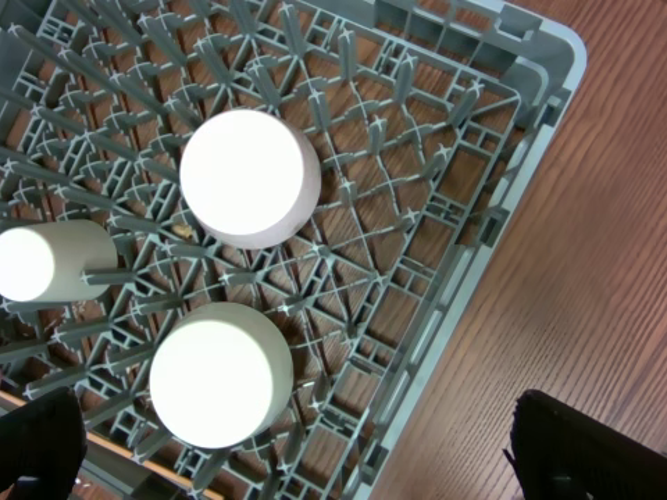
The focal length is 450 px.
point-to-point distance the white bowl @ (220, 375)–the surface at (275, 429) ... 10.9 centimetres
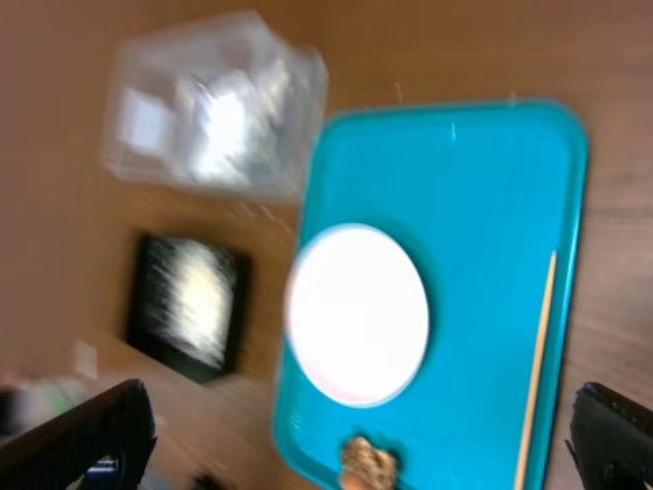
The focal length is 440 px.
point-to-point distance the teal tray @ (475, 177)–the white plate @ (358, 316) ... 18.6 centimetres
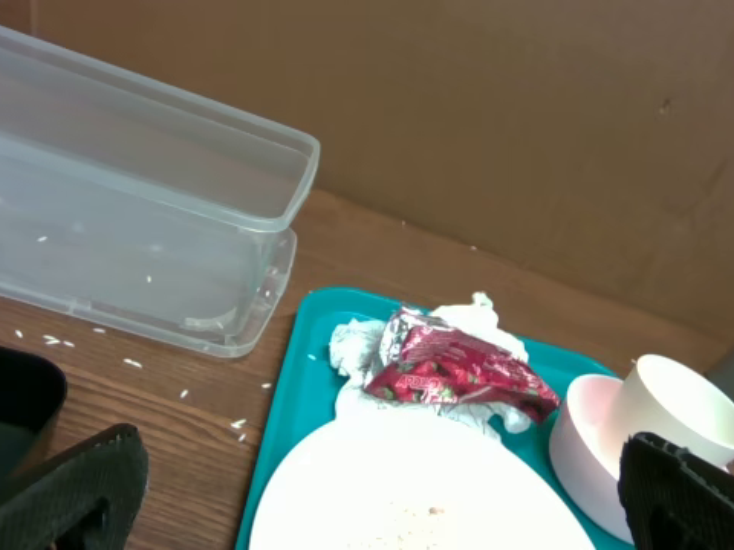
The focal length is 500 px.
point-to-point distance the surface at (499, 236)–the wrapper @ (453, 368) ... 32.4 centimetres
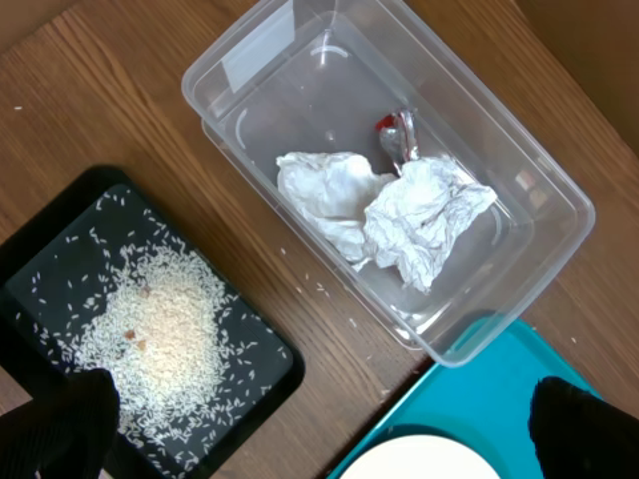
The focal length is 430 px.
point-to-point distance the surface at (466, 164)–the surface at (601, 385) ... 27.4 centimetres
